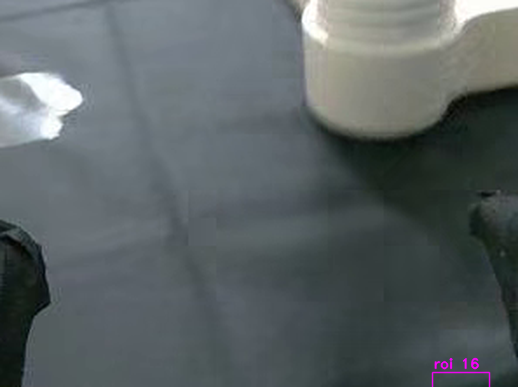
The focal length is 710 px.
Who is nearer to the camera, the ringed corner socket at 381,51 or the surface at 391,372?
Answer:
surface at 391,372
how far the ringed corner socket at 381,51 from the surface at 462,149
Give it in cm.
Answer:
4.0
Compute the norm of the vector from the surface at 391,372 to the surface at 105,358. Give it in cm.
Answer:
6.5
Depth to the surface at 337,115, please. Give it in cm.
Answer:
22.8
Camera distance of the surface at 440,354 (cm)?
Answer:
16.2
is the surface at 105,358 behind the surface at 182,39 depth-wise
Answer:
No
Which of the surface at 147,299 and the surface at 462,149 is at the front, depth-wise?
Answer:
surface at 147,299
